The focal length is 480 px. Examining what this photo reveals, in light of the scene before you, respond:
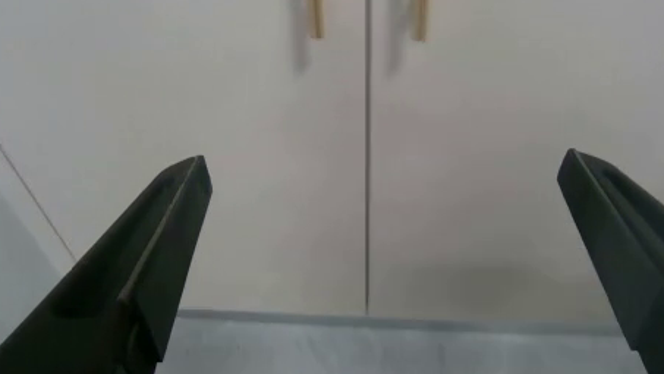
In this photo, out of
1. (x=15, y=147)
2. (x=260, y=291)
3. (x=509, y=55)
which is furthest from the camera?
(x=260, y=291)

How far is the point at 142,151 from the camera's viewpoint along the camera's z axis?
20.19 inches

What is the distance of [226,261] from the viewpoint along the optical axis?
64.6 cm

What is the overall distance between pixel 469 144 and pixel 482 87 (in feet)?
0.22

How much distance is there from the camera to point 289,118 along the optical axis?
0.47 metres

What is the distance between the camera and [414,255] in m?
0.62

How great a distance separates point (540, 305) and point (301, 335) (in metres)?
0.41

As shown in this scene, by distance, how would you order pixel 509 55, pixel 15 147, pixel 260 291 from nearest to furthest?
pixel 509 55, pixel 15 147, pixel 260 291

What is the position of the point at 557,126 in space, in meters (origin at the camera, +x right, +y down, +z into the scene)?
(0.220, -0.059, 0.455)

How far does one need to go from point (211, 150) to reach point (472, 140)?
0.879 feet

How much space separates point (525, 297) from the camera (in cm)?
67.4

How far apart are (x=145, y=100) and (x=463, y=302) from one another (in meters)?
0.50

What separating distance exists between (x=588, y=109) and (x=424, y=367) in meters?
0.53

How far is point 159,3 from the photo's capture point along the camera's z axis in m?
0.39

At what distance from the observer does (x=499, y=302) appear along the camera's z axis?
688 mm

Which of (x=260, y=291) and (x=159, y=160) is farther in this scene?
(x=260, y=291)

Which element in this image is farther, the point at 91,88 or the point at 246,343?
the point at 246,343

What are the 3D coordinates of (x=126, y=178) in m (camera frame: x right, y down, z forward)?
(-0.228, -0.010, 0.543)

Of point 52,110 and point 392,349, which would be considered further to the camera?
point 392,349

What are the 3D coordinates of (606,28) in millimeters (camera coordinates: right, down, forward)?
(226, -130, 381)

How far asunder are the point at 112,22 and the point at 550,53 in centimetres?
37.3

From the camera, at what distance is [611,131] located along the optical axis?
1.489ft

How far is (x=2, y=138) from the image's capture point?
1.679 ft
